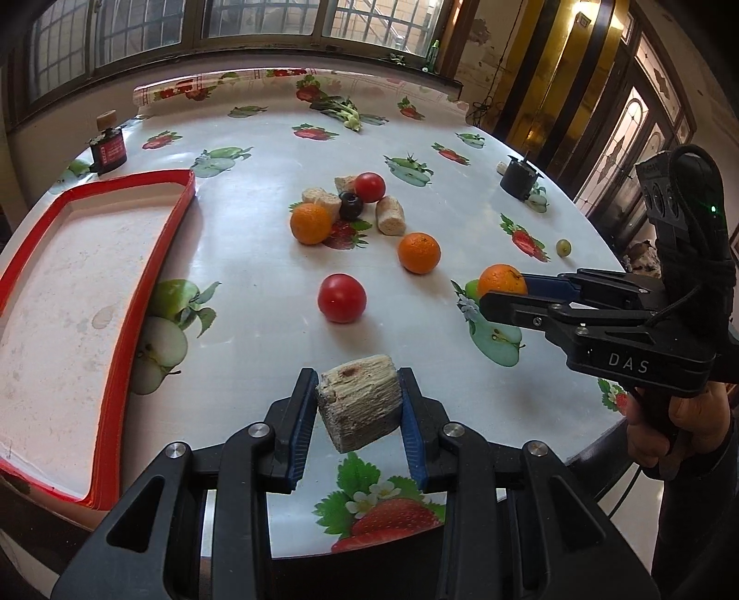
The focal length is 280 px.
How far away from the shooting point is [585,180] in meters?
1.698

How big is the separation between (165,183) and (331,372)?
283 mm

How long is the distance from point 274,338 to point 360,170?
0.868 ft

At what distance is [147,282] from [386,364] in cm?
16.2

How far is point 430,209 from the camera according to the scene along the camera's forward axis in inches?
12.56

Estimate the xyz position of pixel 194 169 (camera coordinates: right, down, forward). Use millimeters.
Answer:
(-203, -168, 289)

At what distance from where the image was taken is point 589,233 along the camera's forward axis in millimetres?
358

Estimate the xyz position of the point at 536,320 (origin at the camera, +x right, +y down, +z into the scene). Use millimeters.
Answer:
(100, 10, 134)

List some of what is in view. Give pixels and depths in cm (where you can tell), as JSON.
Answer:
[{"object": "red-rimmed tray", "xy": [118, 323]}, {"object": "red tomato", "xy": [342, 297], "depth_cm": 17.8}, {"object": "dark fruit", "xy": [350, 205], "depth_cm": 25.4}]

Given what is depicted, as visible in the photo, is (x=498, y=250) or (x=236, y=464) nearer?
(x=236, y=464)

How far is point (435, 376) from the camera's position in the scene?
0.605 ft

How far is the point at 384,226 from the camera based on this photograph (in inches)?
10.17

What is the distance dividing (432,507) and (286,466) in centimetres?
9.8

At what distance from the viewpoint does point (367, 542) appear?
3.72 inches

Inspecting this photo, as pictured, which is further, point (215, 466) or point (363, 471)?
point (363, 471)

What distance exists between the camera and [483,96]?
1159mm

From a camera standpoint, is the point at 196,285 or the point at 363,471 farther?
the point at 196,285

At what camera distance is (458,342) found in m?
0.206
